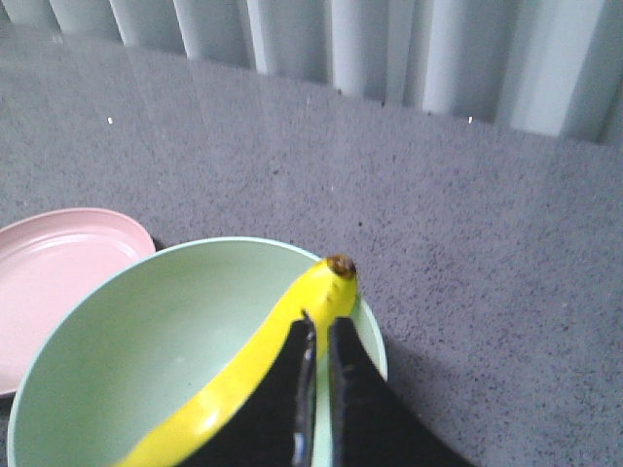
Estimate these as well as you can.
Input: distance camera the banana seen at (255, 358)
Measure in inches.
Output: 11
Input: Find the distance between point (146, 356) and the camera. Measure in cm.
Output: 33
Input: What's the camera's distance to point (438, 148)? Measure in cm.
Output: 56
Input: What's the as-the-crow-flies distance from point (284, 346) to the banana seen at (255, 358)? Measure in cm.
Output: 20
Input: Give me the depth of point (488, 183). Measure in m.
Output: 0.50
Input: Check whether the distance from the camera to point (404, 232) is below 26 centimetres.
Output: No
